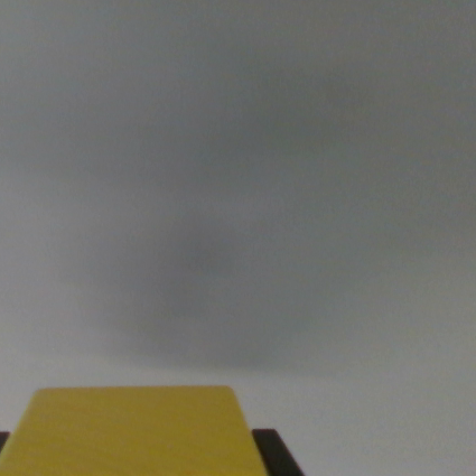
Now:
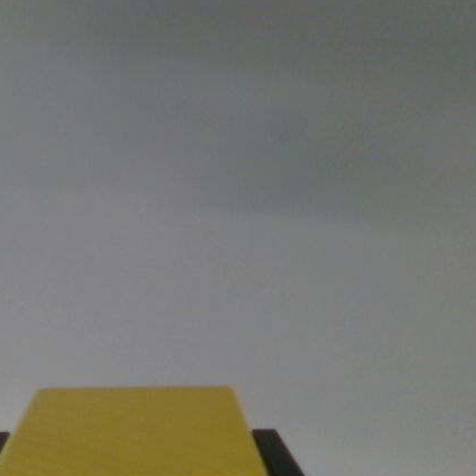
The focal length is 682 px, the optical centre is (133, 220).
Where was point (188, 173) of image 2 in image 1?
[211, 151]
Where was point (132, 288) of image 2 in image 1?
[131, 315]
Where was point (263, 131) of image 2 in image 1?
[319, 91]
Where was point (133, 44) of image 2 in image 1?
out of view
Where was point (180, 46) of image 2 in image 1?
out of view
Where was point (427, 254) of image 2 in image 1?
out of view
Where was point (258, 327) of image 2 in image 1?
[309, 371]
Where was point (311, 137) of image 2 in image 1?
[388, 99]
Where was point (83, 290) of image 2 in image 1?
[61, 318]
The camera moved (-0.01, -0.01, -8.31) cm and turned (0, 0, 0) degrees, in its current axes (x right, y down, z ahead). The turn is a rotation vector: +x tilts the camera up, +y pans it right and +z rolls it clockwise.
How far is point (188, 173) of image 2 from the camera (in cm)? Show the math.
Match in image 1: (211, 151)
Lens distortion: small
With the camera's turn undone = (211, 151) rotated by (0, 0, 0) degrees = (211, 151)
Parallax in x = 211 - 188 = 23 px
Pixels from centre = 211 - 133 = 78 px
Depth = (focal length * move right - pixels from centre * move ahead) / parallax = (682 * (-0.01) - 78 * (-8.31)) / 23 = (-6.82 - (-648.18)) / 23 = 641.36 / 23 = 27.9 cm
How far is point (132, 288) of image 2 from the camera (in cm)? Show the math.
Match in image 1: (131, 315)
Lens distortion: small
With the camera's turn undone = (131, 315) rotated by (0, 0, 0) degrees = (131, 315)
Parallax in y = 315 - 288 = 27 px
Pixels from centre = 315 - 220 = 95 px
Depth = (focal length * move down - pixels from centre * move ahead) / parallax = (682 * (-0.01) - 95 * (-8.31)) / 27 = (-6.82 - (-789.45)) / 27 = 782.63 / 27 = 29.0 cm
